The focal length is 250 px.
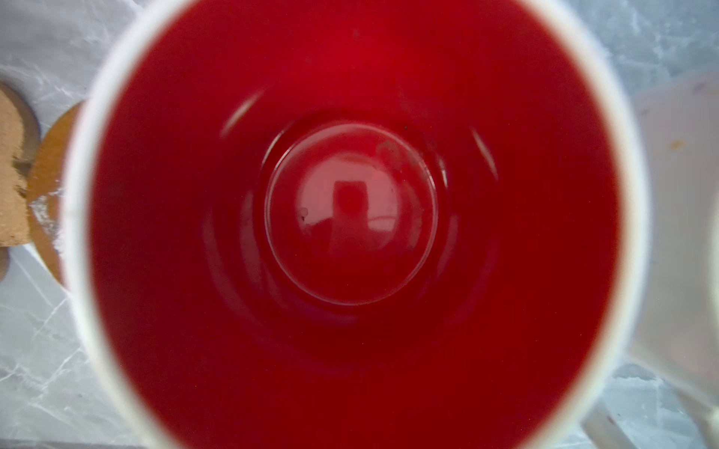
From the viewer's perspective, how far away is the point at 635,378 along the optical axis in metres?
0.159

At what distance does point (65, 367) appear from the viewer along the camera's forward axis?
0.452ft

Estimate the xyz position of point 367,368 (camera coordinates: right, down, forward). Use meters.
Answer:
(0.005, 0.044, 0.078)

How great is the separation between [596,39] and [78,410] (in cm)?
35.6

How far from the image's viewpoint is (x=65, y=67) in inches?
5.17

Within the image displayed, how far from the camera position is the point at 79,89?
0.132 meters

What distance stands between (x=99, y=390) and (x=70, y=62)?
6.53 inches

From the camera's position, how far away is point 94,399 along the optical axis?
0.139 m

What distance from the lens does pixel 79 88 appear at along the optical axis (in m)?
0.132

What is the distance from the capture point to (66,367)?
138 mm

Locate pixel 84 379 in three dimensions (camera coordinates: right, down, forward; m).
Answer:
(-0.147, 0.084, 0.139)

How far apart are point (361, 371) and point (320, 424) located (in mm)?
20

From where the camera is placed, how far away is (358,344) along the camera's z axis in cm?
9.0

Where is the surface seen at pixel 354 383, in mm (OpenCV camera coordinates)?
(1, 46, 74)

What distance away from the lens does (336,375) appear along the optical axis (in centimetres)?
7.7
